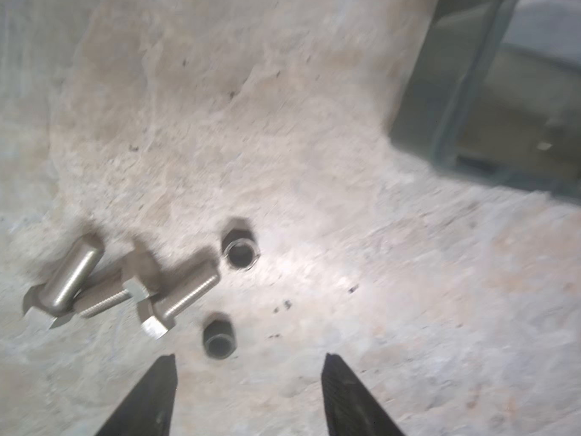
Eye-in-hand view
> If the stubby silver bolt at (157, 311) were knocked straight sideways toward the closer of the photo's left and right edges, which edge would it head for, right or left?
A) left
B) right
A
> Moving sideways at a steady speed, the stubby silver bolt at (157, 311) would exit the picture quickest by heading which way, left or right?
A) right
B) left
B
